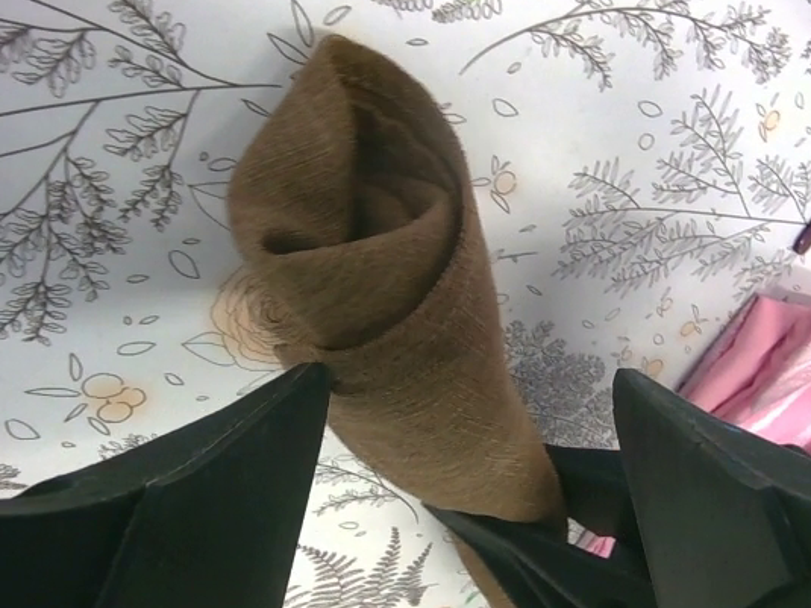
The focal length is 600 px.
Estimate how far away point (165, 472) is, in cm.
8.0
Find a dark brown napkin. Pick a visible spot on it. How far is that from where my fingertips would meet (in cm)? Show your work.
Where the fingertips would meet: at (467, 379), depth ≈ 14.9 cm
Dark brown napkin: at (355, 225), depth ≈ 15.1 cm
Ahead = object depth − fingertip depth = 15.1 − 14.9 = 0.2 cm
Right of the fingertips ≈ -2.8 cm
Down from the fingertips ≈ -3.9 cm
Straight-line distance = √(ahead² + right² + down²) = √(0.2² + (-2.8)² + (-3.9)²) = 4.8 cm
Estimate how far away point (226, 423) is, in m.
0.101
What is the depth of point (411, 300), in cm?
13.8
